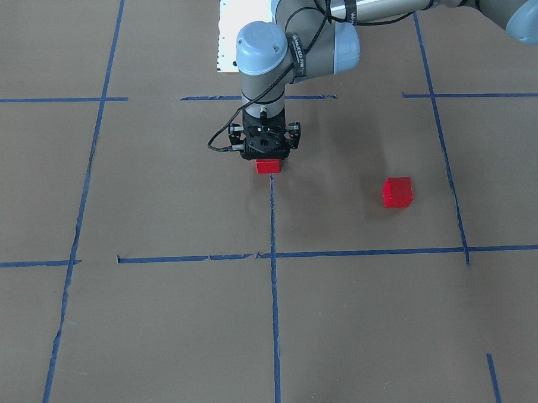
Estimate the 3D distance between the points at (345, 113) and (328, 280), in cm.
41.1
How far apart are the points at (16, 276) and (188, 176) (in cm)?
37.9
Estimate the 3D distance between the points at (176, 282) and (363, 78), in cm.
66.3
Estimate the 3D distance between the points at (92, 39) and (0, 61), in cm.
22.0
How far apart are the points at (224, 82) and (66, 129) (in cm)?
37.5
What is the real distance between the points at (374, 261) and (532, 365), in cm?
34.5
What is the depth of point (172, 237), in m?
0.844
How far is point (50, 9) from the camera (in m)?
1.081
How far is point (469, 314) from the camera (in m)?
0.805
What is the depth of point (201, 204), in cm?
87.9
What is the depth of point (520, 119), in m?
1.008
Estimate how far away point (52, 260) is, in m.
0.813
